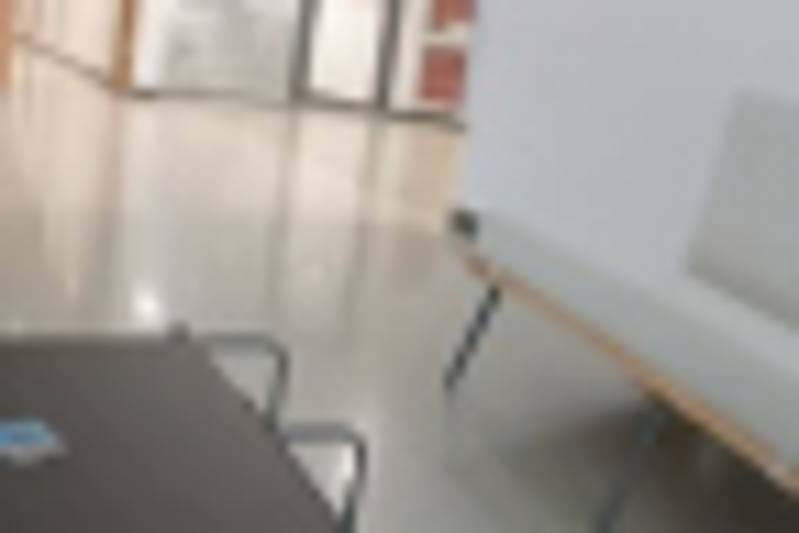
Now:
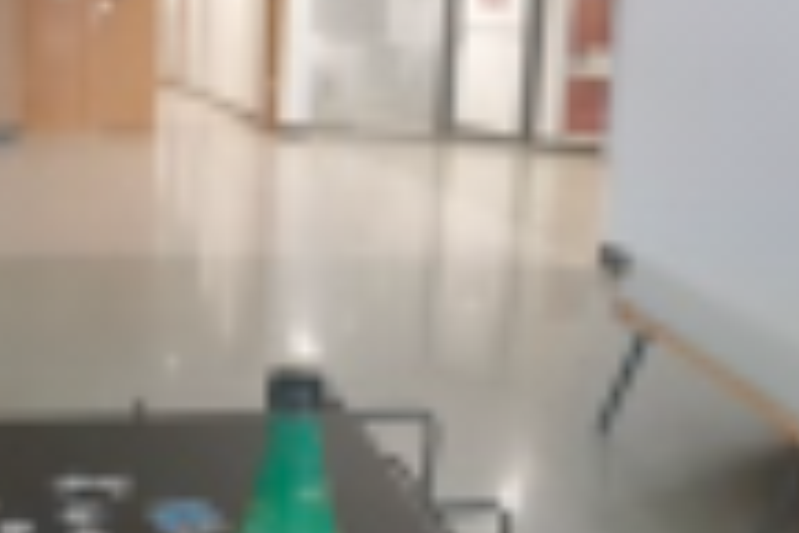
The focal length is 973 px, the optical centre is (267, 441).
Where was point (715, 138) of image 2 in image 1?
[575, 105]
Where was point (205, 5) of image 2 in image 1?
out of view
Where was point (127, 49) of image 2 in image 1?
out of view
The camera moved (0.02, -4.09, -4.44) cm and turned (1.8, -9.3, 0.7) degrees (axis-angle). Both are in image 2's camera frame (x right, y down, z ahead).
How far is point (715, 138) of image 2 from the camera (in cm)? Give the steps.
In image 1: (575, 105)
Lens distortion: too large to triangulate
Depth ≈ 294.9 cm
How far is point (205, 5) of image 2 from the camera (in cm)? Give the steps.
In image 1: out of view, so can't triangulate
Depth ≈ 719.2 cm
